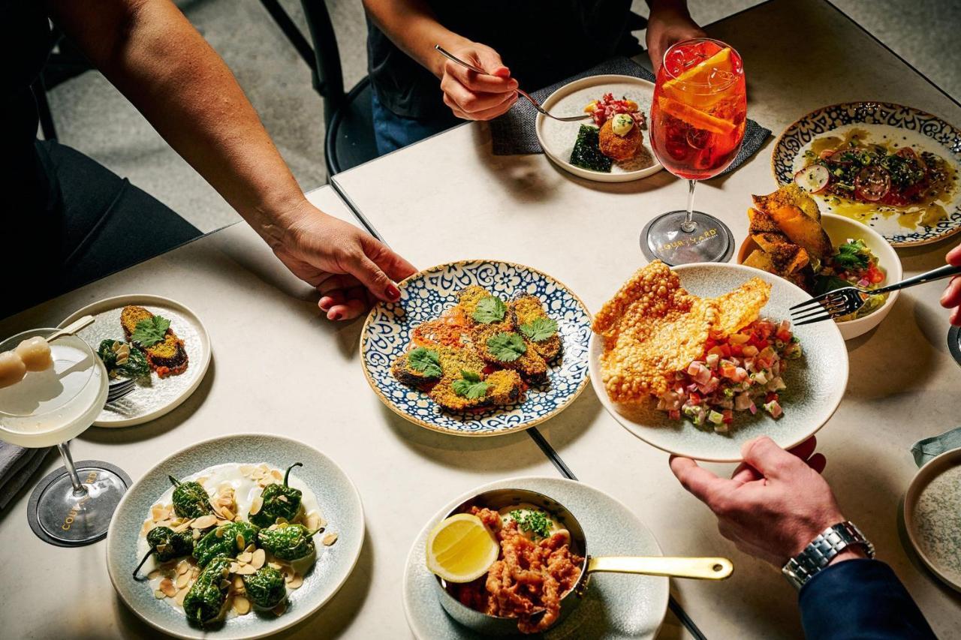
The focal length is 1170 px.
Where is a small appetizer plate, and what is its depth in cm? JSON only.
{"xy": [604, 593], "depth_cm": 97.1}
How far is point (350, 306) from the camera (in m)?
1.17
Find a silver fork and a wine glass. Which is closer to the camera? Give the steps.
Silver fork: pixel (518, 91), depth ≈ 130.1 cm
Wine glass: pixel (695, 143), depth ≈ 109.5 cm
Depths: 109.5 < 130.1
Answer: wine glass
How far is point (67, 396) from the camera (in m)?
0.99
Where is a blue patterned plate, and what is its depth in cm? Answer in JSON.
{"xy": [443, 297], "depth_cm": 116.9}
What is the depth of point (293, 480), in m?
1.05
